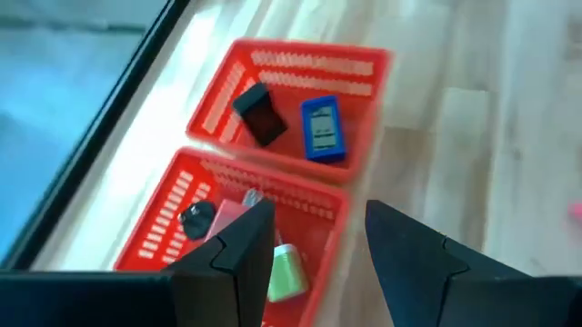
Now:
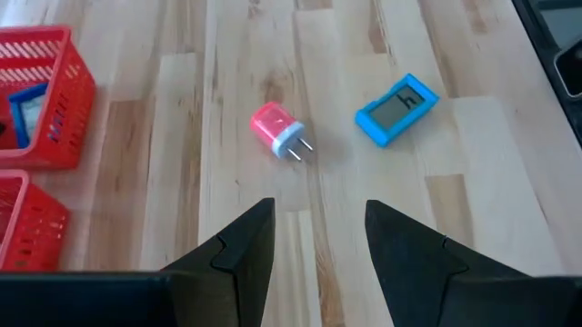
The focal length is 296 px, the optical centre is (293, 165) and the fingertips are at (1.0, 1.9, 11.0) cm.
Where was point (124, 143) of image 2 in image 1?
[394, 173]
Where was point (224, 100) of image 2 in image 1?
[523, 155]
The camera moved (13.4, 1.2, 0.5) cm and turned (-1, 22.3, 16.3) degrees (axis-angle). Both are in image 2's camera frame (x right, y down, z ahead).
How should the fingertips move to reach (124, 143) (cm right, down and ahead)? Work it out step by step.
Same point in image 1: (394, 173)
Lens distortion: small
With the camera's turn undone = (394, 173) rotated by (1, -22.3, -16.3) degrees = (274, 156)
Disparity in x = 274 - 124 = 150 px
Pixels from centre = 274 - 293 = -19 px
Depth = (focal length * move right - pixels from centre * move ahead) / disparity = (296 * 13.4 - (-19) * 0.5) / 150 = (3966.4 - (-9.5)) / 150 = 3975.9 / 150 = 26.5 cm
Right of the camera ≈ -15.3 cm
Down from the camera ≈ -2.0 cm
From the fingertips = (right, down, depth) - fingertips = (-15.3, -2.0, 26.5) - (1.0, 1.9, 11.0) = (-16.3, -3.9, 15.5) cm
Would the fingertips close on that exact spot? no
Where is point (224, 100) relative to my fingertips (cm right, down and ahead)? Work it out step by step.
Same point in image 1: (523, 155)
Lens distortion: small
With the camera's turn undone = (523, 155) rotated by (1, -22.3, -16.3) degrees = (367, 114)
Disparity in x = 367 - 224 = 143 px
Pixels from centre = 367 - 293 = 74 px
Depth = (focal length * move right - pixels from centre * move ahead) / disparity = (296 * 13.4 - 74 * 0.5) / 143 = (3966.4 - 37) / 143 = 3929.4 / 143 = 27.5 cm
Right of the camera = (x - centre x) * depth / focal length = (224 - 293) * 27.5 / 296 = -6.4 cm
Down from the camera = (y - centre y) * depth / focal length = (100 - 165) * 27.5 / 296 = -6.0 cm
From the fingertips = (right, down, depth) - fingertips = (-6.4, -6.0, 27.5) - (1.0, 1.9, 11.0) = (-7.4, -7.9, 16.5) cm
Would the fingertips close on that exact spot? no
